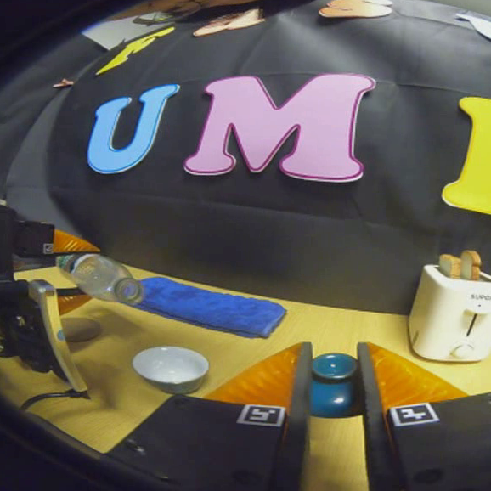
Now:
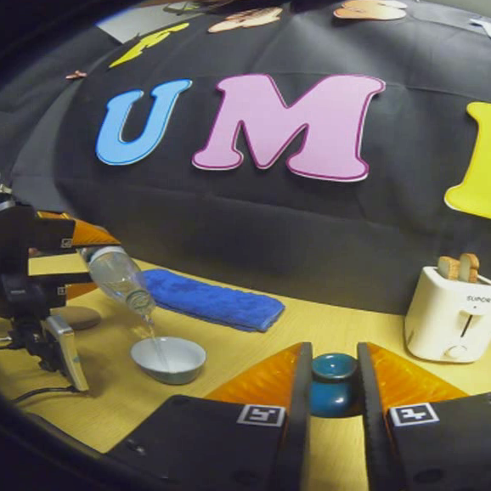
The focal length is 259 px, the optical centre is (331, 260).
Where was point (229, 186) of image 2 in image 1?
[223, 191]
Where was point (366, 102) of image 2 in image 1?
[357, 100]
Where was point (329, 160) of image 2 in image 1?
[323, 161]
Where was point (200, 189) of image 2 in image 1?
[194, 194]
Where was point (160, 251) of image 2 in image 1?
[158, 258]
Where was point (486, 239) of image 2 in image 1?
[486, 235]
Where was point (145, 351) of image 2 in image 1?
[147, 361]
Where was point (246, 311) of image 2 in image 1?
[248, 317]
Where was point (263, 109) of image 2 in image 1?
[253, 111]
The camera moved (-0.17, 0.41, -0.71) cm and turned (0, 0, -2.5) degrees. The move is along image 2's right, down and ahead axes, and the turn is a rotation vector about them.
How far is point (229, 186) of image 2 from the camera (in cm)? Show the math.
In image 1: (223, 191)
Lens distortion: too large to triangulate
Depth ≈ 49.3 cm
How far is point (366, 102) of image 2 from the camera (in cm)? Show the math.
In image 1: (357, 100)
Lens distortion: too large to triangulate
Depth ≈ 40.6 cm
